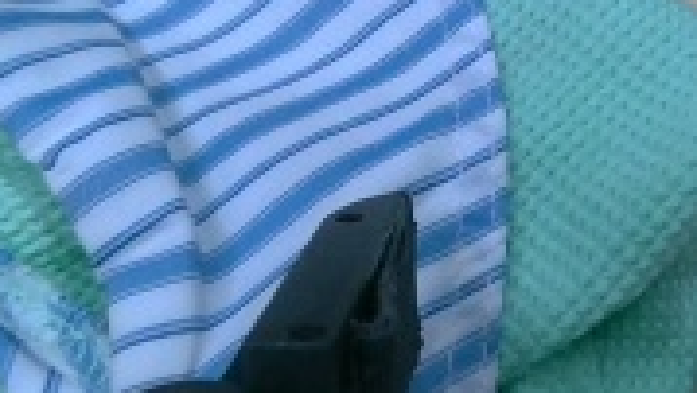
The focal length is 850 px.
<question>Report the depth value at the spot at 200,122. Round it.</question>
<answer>Approximately 12 centimetres</answer>
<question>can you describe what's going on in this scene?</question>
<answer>a black gripper finger pokes up from the bottom of the view over a pile of fabric. there's a white cloth with blue stripes across the middle, with green textured fabric around it and a bit of patterned blue and white fabric at the lower left. the picture is a little blurry.</answer>
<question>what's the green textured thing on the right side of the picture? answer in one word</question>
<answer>cloth</answer>
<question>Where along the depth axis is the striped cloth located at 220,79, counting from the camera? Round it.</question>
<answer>Approximately 13 centimetres</answer>
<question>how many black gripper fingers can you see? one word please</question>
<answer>one</answer>
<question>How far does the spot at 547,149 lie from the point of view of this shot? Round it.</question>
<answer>Approximately 11 centimetres</answer>
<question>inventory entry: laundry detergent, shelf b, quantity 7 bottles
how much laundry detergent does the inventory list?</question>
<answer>7 bottles</answer>
